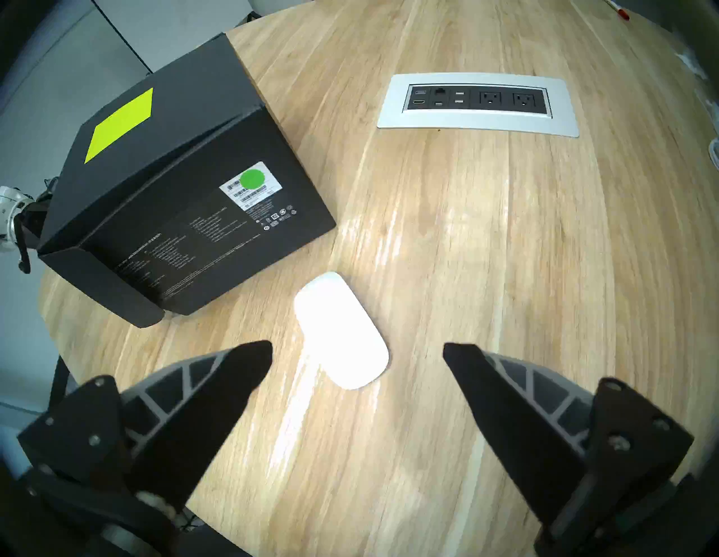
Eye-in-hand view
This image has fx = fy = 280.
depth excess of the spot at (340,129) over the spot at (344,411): 13.7 cm
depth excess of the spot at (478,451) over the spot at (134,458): 14.6 cm
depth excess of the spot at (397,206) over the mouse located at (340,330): 4.2 cm
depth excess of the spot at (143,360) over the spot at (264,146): 12.1 cm
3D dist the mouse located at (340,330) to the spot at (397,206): 14.4 cm
